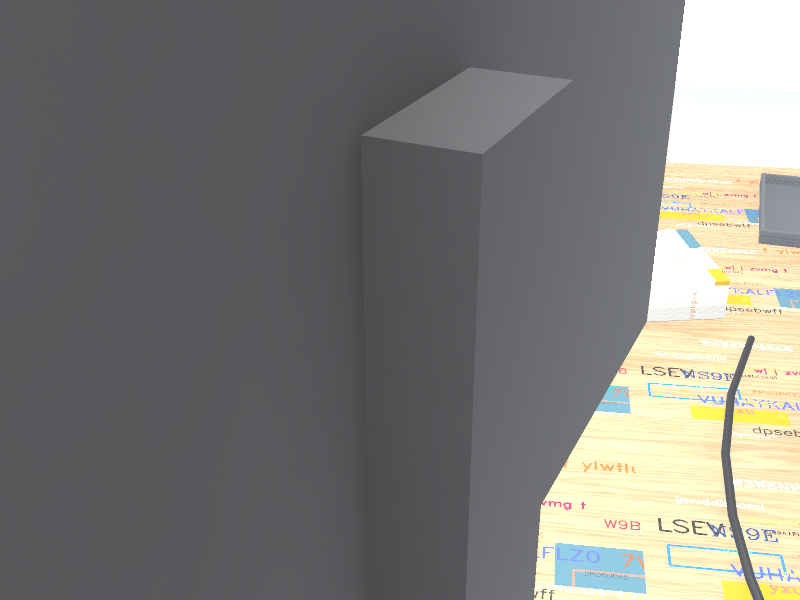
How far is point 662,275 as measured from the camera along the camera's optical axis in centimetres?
72.3

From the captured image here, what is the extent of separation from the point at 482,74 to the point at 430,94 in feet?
0.07

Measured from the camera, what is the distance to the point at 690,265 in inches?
29.03

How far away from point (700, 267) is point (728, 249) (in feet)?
0.37

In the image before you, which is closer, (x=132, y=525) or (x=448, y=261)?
(x=132, y=525)

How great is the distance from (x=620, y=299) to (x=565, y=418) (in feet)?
0.25

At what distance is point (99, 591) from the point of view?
0.16m

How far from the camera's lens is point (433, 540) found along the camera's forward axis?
0.24 meters

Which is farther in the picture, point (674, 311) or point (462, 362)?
point (674, 311)

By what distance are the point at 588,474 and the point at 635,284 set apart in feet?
0.42

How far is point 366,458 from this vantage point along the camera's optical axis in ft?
0.80

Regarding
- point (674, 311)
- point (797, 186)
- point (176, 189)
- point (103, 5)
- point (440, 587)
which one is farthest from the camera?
point (797, 186)

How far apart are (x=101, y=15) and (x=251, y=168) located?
4.4cm

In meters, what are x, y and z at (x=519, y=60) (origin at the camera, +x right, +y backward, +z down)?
(0.032, -0.285, -0.064)

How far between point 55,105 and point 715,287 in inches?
25.21

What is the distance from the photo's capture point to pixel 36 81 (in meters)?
0.13

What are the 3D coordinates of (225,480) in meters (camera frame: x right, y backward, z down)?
(-0.031, -0.187, 0.032)

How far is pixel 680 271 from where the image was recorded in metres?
0.73

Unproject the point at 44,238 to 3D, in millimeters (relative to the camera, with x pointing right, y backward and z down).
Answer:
(-45, -134, -8)

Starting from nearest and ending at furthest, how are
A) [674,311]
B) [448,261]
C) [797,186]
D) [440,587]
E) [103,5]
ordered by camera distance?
[103,5], [448,261], [440,587], [674,311], [797,186]

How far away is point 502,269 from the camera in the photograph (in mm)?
220

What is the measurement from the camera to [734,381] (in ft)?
2.13

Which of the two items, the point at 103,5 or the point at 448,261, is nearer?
the point at 103,5
